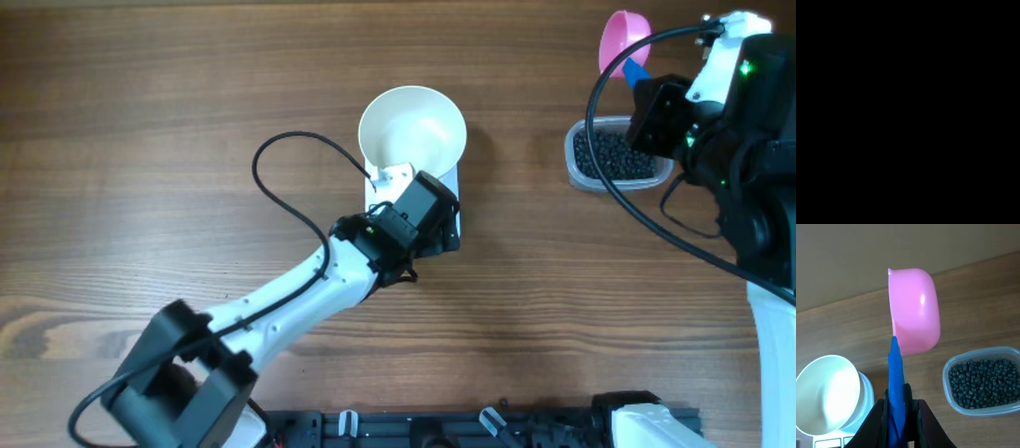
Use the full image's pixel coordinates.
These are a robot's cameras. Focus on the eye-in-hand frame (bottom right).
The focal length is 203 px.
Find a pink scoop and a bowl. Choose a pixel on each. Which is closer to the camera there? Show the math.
Pink scoop: at (916, 308), depth ≈ 13.6 cm
Bowl: at (824, 395), depth ≈ 48.6 cm
Comparison: 13.6 < 48.6
Closer to the camera: pink scoop
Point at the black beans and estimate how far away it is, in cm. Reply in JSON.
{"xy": [986, 382], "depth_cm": 39.4}
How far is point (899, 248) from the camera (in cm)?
51.5
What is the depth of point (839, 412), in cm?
46.2
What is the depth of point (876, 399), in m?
0.489
